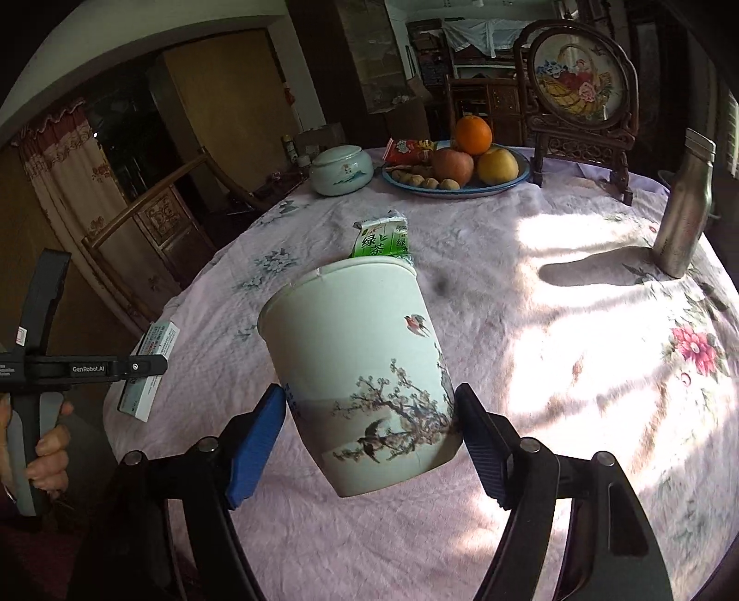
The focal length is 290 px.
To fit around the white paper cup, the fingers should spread 6.3 cm.
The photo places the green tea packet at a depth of 34.7 cm.
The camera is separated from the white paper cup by 9.6 cm.
